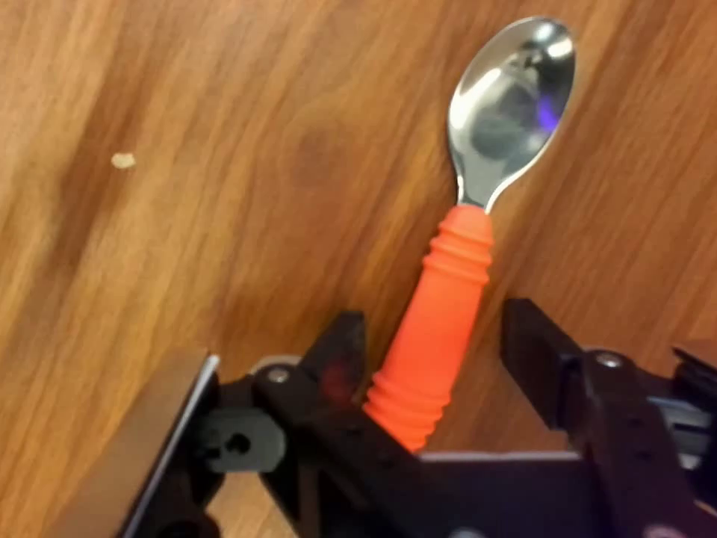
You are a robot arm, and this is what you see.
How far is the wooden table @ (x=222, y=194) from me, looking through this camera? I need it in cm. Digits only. 14.6
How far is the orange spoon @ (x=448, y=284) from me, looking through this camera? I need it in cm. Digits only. 15.5
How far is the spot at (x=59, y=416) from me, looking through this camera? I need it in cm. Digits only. 15.2
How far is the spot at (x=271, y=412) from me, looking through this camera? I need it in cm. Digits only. 10.9
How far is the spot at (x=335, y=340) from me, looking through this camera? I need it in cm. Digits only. 13.7
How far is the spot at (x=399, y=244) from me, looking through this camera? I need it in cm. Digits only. 15.8
